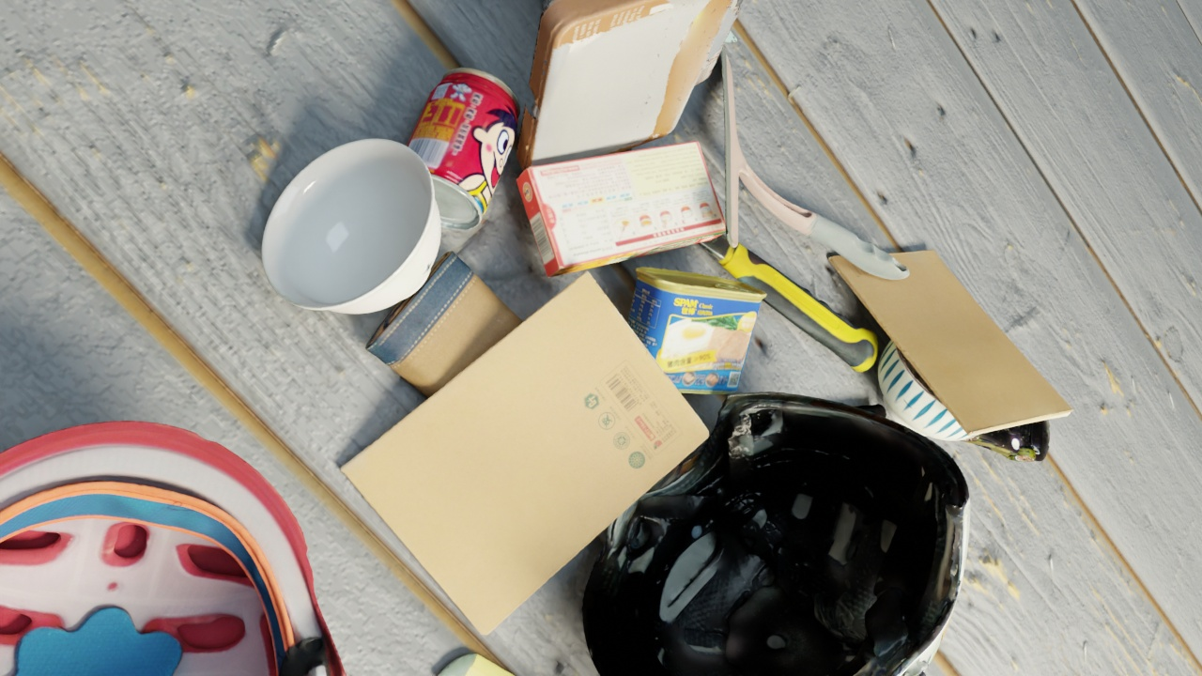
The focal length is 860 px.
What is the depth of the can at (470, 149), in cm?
59.5
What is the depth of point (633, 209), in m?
0.632
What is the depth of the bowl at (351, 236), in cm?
54.4
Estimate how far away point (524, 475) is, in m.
0.573
